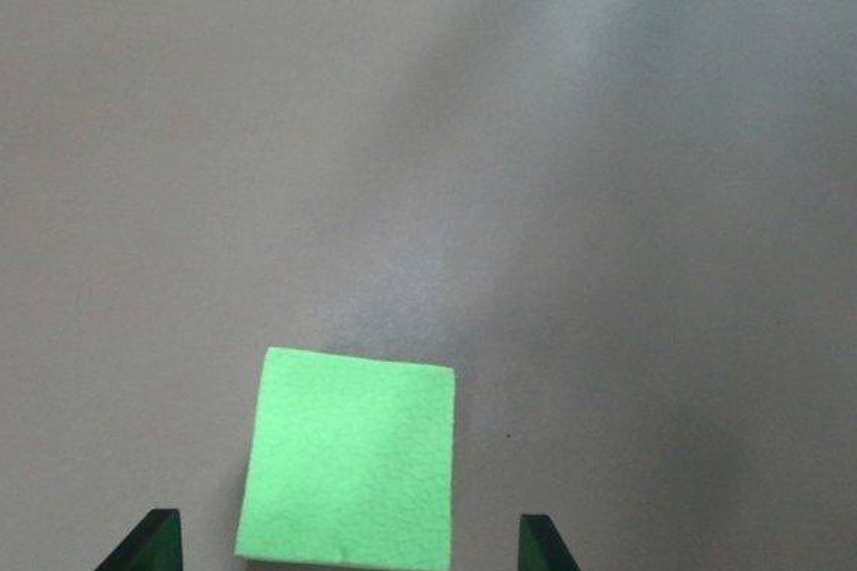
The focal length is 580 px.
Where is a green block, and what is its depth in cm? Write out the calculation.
Position in the image: (349, 459)
Edges: (341, 567), (362, 358)
Size in the image = sqrt((362 - 341)^2 + (567 - 358)^2) = 210 px
True size ≈ 6.0 cm
Depth = focal length * true size / size in the image = 580 * 6.0 / 210 = 16.6 cm
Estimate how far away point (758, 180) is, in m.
0.301
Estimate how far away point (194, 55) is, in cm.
29.1
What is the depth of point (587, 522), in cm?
22.4
